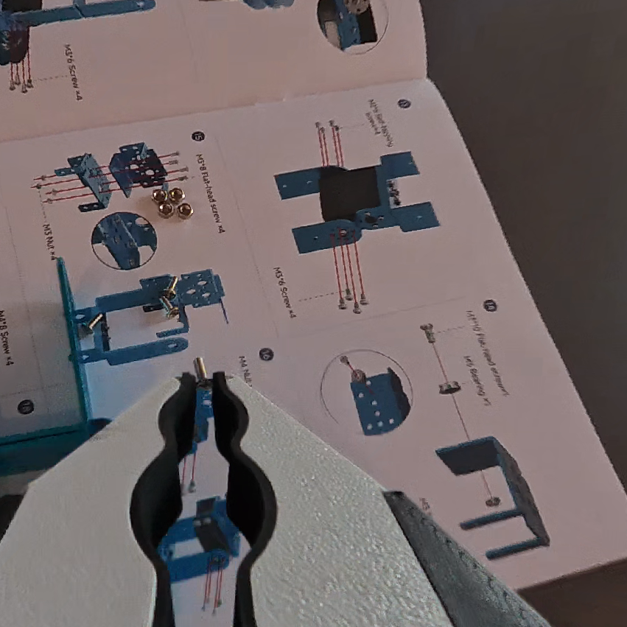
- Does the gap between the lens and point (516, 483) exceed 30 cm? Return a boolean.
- false
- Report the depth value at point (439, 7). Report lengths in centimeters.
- roughly 31.9 cm
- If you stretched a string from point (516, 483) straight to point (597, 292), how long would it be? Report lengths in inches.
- roughly 3.5 in
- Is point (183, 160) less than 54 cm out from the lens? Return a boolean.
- true
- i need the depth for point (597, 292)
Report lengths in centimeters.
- roughly 25.8 cm
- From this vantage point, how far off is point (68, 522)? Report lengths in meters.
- roughly 0.080 m
